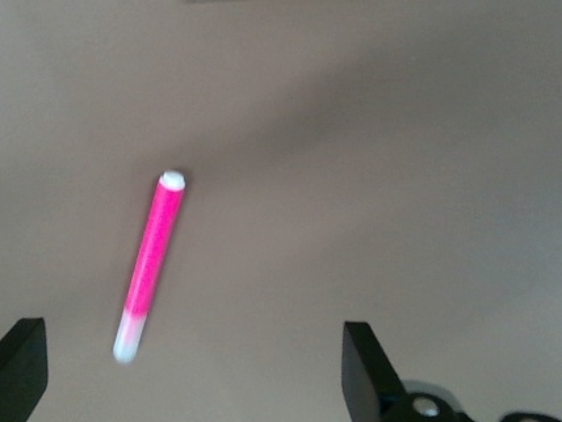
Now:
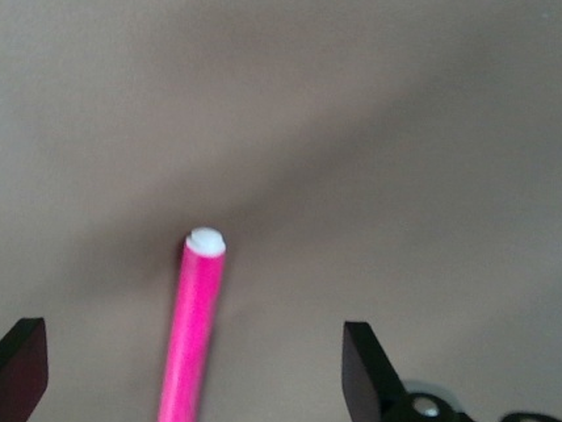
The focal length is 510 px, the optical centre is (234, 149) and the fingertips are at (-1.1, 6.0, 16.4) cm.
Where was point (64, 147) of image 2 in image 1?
[82, 105]
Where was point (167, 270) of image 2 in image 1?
[144, 197]
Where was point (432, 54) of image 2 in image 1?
[337, 75]
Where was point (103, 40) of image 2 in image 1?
[117, 39]
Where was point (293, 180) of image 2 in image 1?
[236, 145]
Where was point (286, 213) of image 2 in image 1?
[229, 166]
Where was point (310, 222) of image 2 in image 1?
[245, 173]
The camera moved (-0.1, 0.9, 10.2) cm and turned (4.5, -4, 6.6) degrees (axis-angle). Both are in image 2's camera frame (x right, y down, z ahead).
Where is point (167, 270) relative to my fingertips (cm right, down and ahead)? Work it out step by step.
Same point in image 1: (144, 197)
Lens distortion: small
Without the rotation = (144, 197) rotated by (-4.5, 4, -6.6) degrees = (188, 245)
Parallax in y = 245 - 270 = -25 px
Pixels from centre = 245 - 149 = 96 px
Depth = (focal length * move down - pixels from centre * move ahead) / parallax = (510 * 0.9 - 96 * 10.2) / (-25) = (459 - 979.2) / (-25) = -520.2 / (-25) = 20.8 cm
Right of the camera = (x - centre x) * depth / focal length = (167 - 234) * 20.8 / 510 = -2.7 cm
Down from the camera = (y - centre y) * depth / focal length = (270 - 149) * 20.8 / 510 = 4.9 cm
Offset = (right, down, depth) - fingertips = (-2.7, 4.9, 20.8) - (-1.1, 6.0, 16.4) = (-1.6, -1.1, 4.4) cm
Between the fingers? no
